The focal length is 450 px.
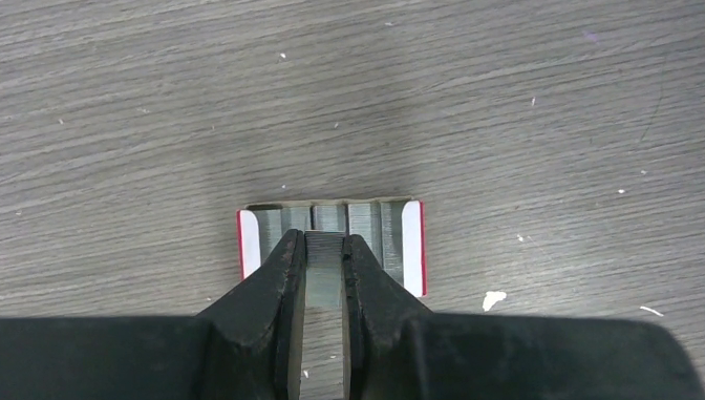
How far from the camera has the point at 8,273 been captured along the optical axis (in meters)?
0.182

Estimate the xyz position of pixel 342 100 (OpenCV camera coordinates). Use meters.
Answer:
(-0.004, -0.040, 0.182)

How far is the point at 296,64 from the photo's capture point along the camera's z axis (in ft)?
0.593

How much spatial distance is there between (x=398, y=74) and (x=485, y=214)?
2.63 inches

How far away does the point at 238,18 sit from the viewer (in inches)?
7.03

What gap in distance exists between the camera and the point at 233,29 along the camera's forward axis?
179 mm

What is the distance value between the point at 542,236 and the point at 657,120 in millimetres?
65

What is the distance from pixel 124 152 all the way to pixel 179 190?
0.091 feet

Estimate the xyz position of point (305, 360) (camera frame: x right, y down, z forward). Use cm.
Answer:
(-2.0, 6.6, 18.8)

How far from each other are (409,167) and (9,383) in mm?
164

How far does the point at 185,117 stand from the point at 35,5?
7.7 centimetres

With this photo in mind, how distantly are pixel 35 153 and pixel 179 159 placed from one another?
0.201 ft

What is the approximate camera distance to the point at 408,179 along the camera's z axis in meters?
0.185

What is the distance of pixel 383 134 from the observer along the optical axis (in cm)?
18.4

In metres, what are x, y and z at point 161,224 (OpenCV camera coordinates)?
(-0.079, 0.010, 0.183)

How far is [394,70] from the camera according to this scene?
182mm

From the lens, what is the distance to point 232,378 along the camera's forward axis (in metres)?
0.046

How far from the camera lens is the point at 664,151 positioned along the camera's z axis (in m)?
0.188
